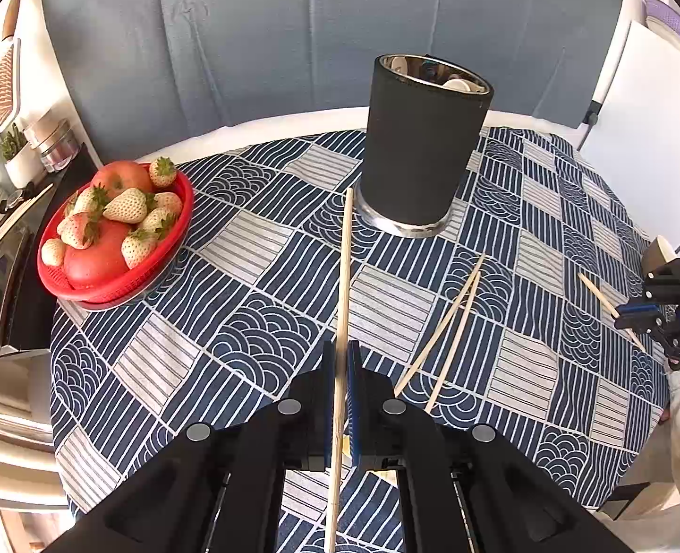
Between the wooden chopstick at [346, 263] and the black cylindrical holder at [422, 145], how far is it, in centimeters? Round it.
It's about 13 cm.
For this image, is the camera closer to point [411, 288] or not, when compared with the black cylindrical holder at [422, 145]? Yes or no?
No
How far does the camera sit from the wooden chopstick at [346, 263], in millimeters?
149 mm, roughly.
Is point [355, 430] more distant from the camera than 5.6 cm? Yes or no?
Yes
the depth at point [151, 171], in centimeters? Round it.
Somewhere near 23 cm.
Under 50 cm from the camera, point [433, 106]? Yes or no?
Yes
